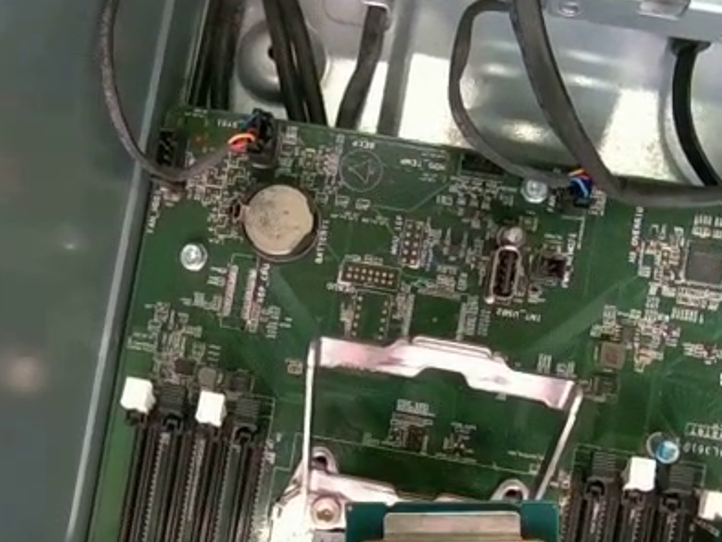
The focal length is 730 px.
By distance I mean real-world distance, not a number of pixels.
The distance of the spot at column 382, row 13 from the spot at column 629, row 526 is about 169 millimetres.
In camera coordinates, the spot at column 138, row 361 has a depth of 213 millimetres.
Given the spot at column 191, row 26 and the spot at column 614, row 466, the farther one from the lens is the spot at column 191, row 26.
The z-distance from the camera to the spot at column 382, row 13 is 231 millimetres.
